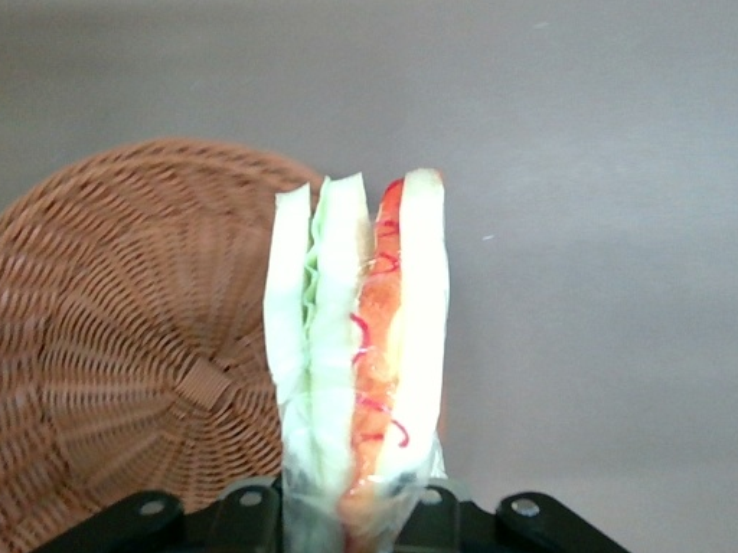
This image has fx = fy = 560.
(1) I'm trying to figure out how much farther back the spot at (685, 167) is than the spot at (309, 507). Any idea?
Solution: 0.236 meters
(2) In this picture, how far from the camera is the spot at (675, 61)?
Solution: 0.352 meters
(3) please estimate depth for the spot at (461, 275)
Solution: 0.366 meters
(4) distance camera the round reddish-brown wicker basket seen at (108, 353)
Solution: 0.363 meters
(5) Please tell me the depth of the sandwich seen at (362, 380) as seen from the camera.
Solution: 0.130 meters
